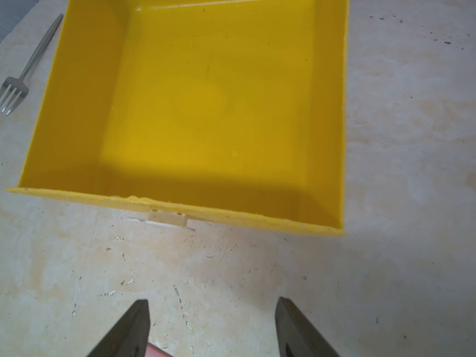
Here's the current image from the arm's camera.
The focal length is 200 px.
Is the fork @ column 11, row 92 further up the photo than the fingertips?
Yes.
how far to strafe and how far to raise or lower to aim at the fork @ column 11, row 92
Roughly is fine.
Move 328 millimetres to the left and 74 millimetres up to align with the fork @ column 11, row 92.
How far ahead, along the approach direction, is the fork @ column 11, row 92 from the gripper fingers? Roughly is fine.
286 millimetres or so.
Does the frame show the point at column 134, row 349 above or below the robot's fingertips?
In the frame, the point at column 134, row 349 is below the robot's fingertips.
